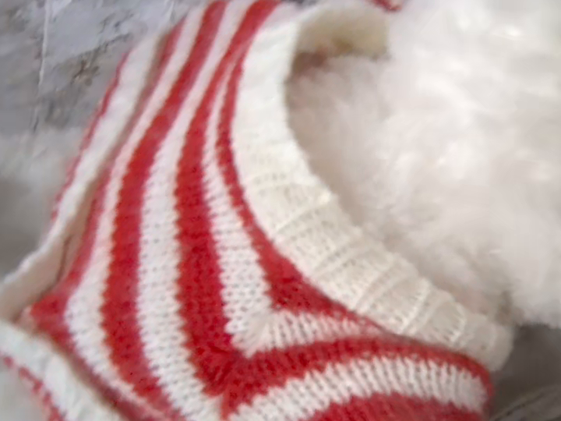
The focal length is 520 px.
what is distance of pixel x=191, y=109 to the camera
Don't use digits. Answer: six inches
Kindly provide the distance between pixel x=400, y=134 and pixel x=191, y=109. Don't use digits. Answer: two inches
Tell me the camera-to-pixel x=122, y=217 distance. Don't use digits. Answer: six inches
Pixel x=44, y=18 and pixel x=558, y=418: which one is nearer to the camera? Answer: pixel x=558, y=418
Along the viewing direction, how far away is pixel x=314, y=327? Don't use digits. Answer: four inches
